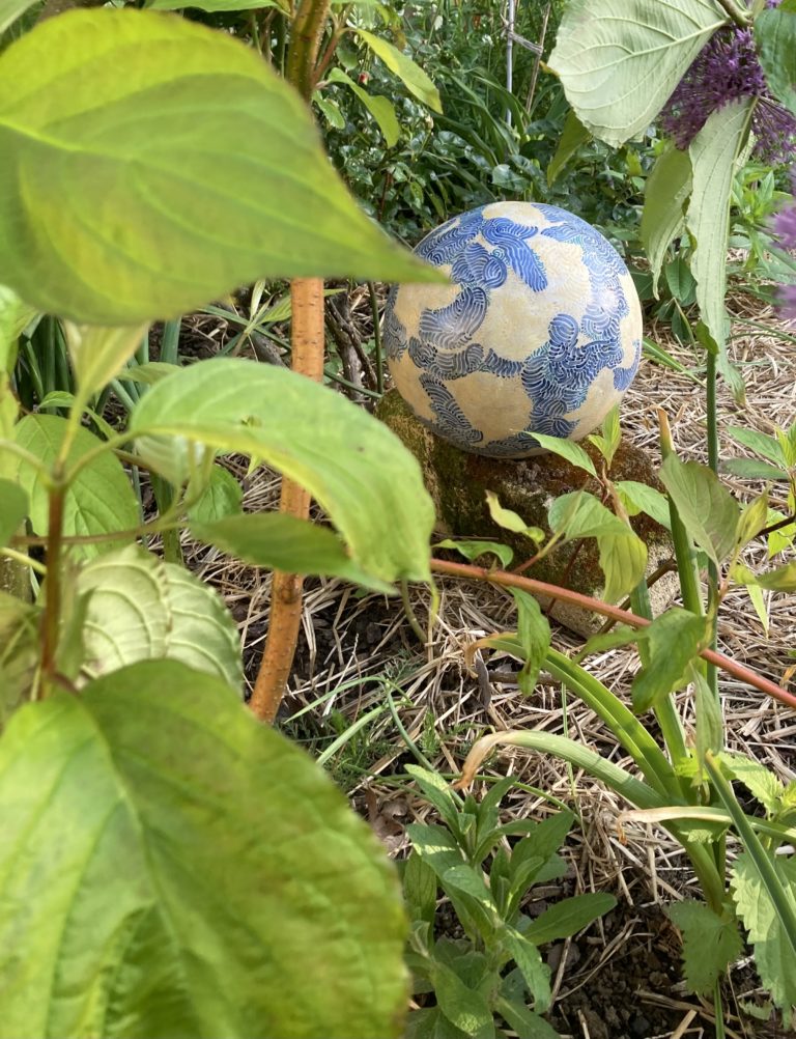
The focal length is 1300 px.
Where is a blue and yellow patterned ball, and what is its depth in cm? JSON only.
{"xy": [514, 330], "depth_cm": 112.7}
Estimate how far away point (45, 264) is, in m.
0.441
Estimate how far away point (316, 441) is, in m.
0.467
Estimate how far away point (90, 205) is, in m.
0.438
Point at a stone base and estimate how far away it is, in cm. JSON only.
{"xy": [533, 506], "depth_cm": 118.7}
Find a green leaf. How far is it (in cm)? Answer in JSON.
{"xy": [300, 453], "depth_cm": 45.8}
